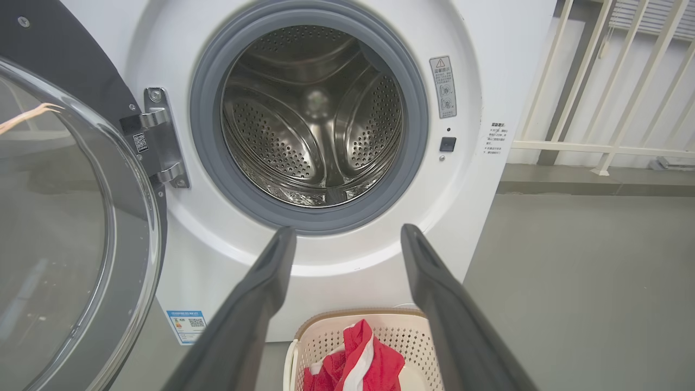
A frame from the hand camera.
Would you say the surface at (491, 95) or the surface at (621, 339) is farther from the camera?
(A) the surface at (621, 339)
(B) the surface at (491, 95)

(A)

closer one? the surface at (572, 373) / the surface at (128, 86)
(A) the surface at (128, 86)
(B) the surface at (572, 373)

(A)

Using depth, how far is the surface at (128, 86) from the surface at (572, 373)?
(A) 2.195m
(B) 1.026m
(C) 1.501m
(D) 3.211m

(B)

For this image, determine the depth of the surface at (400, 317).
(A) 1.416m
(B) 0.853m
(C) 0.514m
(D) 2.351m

(C)

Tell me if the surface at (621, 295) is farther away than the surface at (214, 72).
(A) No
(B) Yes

(B)

